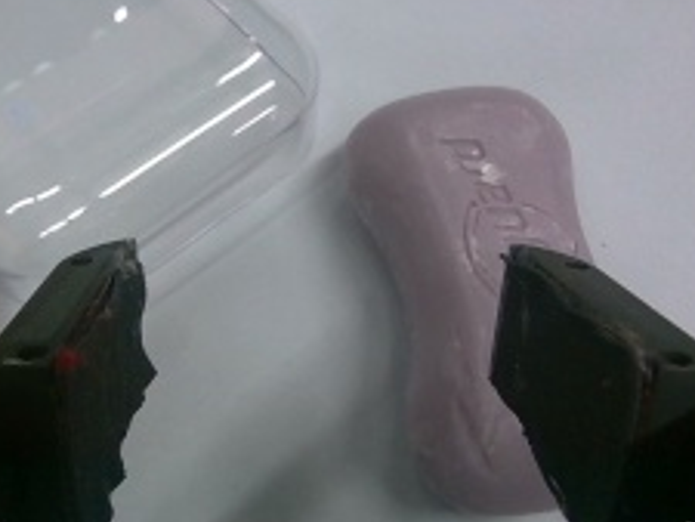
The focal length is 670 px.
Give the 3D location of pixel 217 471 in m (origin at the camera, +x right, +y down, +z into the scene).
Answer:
(-0.029, 0.046, 0.144)

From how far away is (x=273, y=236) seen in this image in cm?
16.8

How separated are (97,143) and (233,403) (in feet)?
0.261

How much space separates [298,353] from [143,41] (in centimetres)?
10.2

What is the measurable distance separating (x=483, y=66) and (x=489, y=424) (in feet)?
0.365

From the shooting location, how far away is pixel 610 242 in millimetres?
176

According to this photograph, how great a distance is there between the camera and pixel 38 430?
66 millimetres

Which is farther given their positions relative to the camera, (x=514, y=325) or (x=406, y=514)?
(x=406, y=514)

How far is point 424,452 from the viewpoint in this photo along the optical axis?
130mm

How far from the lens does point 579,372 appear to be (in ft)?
0.270

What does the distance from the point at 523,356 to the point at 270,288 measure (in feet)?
0.265

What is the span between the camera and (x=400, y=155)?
5.76 inches

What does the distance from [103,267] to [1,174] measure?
0.103 meters

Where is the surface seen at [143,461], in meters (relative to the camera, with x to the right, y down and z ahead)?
(-0.045, 0.044, 0.143)

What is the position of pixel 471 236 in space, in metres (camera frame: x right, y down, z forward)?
(0.024, -0.005, 0.138)

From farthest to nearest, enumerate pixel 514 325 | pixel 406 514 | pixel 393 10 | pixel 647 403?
1. pixel 393 10
2. pixel 406 514
3. pixel 514 325
4. pixel 647 403

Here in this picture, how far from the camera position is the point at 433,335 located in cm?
13.5

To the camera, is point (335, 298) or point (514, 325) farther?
point (335, 298)

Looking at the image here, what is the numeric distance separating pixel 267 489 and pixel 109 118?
106 mm

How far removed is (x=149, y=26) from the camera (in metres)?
0.191

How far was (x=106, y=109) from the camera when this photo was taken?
0.178m

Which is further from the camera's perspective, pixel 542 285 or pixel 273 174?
pixel 273 174

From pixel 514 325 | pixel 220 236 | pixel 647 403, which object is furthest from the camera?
pixel 220 236
